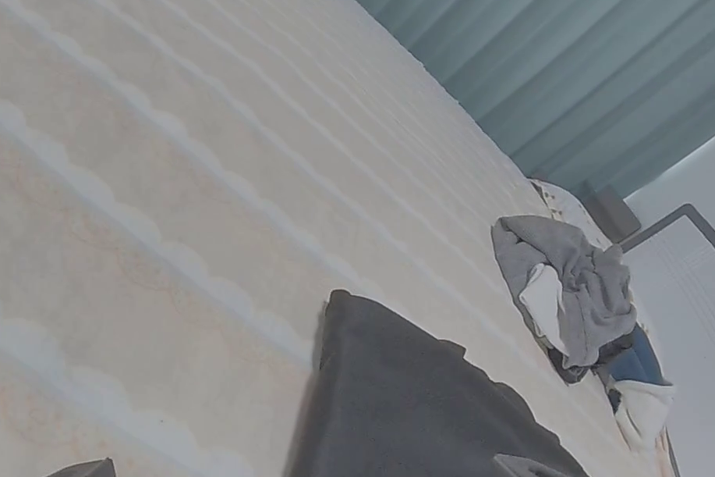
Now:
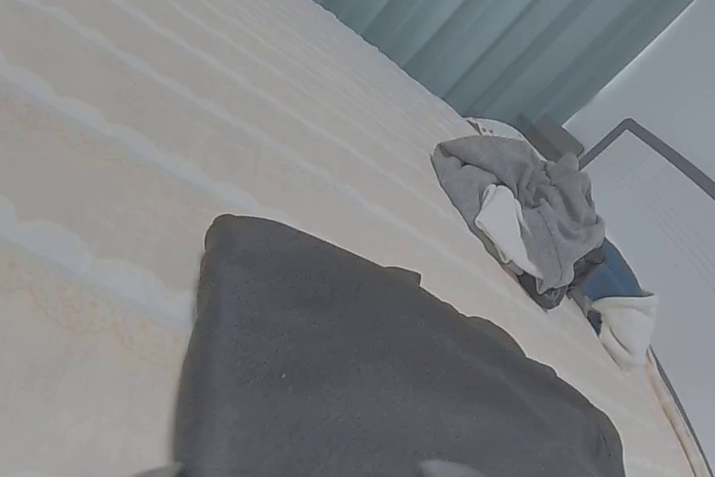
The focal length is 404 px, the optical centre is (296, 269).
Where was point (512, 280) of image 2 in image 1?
[542, 353]
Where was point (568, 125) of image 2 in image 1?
[629, 200]
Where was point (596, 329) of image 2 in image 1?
[613, 407]
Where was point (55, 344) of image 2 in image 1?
[236, 368]
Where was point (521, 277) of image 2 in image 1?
[550, 351]
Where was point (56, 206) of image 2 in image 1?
[232, 268]
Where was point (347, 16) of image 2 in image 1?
[433, 62]
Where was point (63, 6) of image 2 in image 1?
[217, 73]
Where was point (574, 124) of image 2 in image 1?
[635, 200]
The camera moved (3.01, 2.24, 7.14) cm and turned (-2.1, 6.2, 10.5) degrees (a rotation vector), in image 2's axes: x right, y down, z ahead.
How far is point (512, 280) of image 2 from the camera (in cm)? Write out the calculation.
In image 1: (542, 353)
Lens distortion: too large to triangulate
Estimated depth ≈ 41.6 cm
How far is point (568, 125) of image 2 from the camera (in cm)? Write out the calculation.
In image 1: (629, 200)
Lens distortion: too large to triangulate
Estimated depth ≈ 149.0 cm
